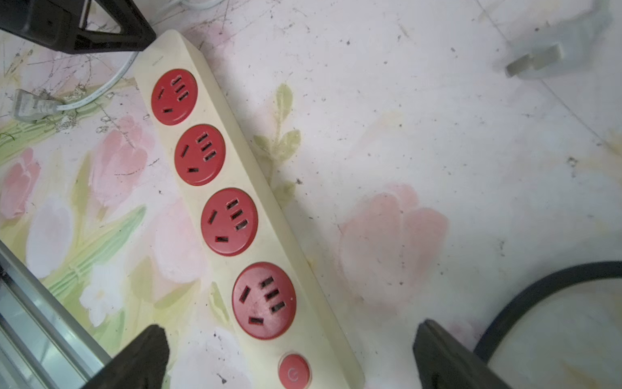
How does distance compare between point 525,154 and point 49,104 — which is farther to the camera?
point 49,104

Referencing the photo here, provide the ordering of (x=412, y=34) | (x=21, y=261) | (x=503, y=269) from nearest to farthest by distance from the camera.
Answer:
(x=503, y=269) < (x=412, y=34) < (x=21, y=261)

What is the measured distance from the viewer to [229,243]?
154mm

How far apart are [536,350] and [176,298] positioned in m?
0.212

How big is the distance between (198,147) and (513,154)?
7.05 inches

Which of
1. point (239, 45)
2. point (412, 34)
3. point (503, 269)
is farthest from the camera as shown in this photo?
point (239, 45)

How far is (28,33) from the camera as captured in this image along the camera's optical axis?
0.123 m

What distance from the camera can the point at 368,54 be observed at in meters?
0.178

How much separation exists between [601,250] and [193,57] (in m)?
0.250

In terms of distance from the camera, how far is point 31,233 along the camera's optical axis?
0.234m

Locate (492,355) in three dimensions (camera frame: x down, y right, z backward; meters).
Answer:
(0.073, 0.088, -0.145)

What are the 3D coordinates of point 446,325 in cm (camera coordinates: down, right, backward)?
(6.5, 7.1, -15.5)

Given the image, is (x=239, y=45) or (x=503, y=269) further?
(x=239, y=45)

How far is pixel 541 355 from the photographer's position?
0.477 feet

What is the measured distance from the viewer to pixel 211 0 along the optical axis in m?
0.211

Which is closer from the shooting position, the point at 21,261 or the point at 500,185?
the point at 500,185

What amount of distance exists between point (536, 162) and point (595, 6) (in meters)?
0.083

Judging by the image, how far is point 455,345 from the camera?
0.279ft

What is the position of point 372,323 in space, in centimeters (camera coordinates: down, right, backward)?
(6.9, 3.4, -16.3)

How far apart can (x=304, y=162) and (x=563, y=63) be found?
5.82 inches

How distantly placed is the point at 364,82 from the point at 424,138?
5.0 cm

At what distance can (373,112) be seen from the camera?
174 millimetres

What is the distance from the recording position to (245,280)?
150mm
